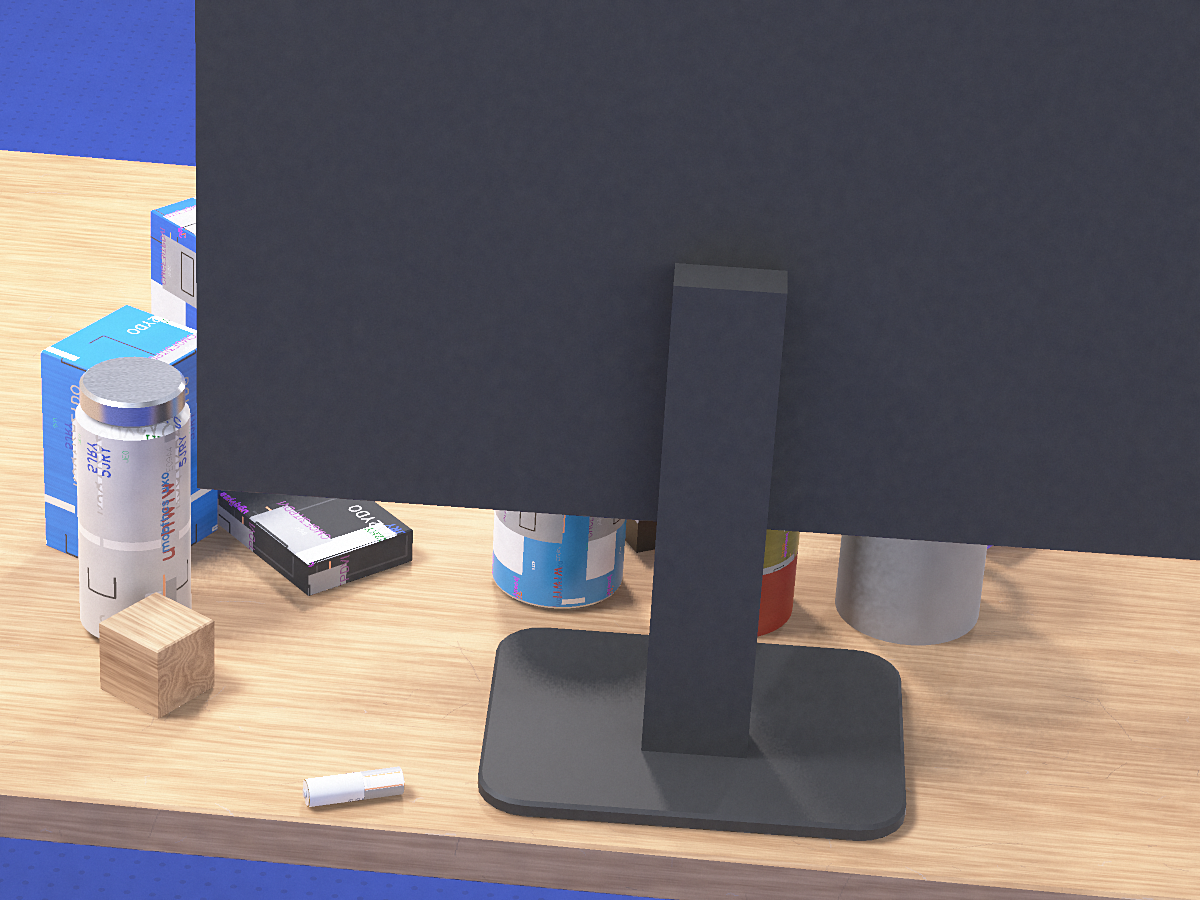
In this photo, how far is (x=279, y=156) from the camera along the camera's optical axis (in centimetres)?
170.0

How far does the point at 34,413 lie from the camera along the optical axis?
2126 mm

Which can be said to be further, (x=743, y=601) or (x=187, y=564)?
(x=187, y=564)

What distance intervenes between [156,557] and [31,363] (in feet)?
1.141

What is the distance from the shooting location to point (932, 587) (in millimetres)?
1930

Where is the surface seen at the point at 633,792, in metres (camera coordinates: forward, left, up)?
(1.791, -0.017, -0.175)

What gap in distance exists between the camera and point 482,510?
6.733 feet

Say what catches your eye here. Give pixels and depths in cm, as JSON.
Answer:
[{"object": "battery", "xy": [353, 786], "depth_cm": 178.0}, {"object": "box", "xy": [316, 536], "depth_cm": 197.4}]

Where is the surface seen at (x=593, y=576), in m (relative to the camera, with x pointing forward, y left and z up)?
(1.950, 0.004, -0.070)

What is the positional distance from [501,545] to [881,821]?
297 mm

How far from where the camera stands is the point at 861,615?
195.2cm

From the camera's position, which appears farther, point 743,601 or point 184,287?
point 184,287

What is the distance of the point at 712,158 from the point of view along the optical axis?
168.9cm

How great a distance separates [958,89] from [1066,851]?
0.399m

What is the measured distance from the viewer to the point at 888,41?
1.655 meters

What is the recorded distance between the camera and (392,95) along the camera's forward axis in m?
1.682

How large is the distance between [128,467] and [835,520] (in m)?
0.373

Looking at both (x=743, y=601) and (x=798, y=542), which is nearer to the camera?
(x=743, y=601)
